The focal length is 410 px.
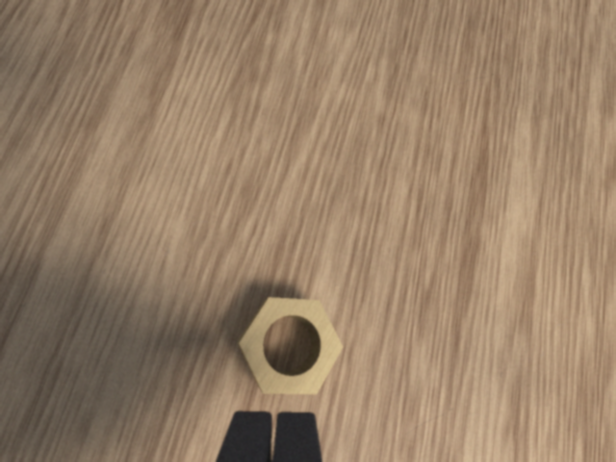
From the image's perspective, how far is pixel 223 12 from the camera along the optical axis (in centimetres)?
18.8

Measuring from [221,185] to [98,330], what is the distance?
71 millimetres

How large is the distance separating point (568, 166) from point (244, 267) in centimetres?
17.3

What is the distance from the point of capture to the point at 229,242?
163mm

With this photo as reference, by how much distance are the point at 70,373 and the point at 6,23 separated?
0.142m

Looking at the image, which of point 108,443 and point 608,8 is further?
point 608,8

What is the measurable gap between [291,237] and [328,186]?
0.095 ft

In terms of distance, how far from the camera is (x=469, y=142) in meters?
0.200

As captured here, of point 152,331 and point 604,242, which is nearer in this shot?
point 152,331

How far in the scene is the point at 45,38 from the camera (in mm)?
167

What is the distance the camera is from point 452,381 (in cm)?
16.9

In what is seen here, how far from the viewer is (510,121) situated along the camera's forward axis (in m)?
0.208

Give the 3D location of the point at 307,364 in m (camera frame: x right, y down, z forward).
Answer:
(0.000, 0.050, 0.151)

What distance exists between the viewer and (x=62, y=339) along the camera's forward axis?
0.467ft

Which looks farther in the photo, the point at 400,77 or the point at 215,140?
the point at 400,77

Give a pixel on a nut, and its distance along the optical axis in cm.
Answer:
(316, 358), 14.5 cm

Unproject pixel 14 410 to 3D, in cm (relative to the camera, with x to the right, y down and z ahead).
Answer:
(-9.7, 6.0, 13.5)

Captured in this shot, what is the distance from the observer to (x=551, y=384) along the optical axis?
0.178 m
